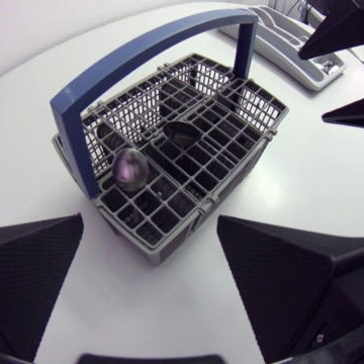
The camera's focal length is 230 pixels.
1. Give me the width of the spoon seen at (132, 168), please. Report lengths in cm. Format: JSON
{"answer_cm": 2.6}
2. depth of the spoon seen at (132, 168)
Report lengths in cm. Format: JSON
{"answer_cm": 16.3}
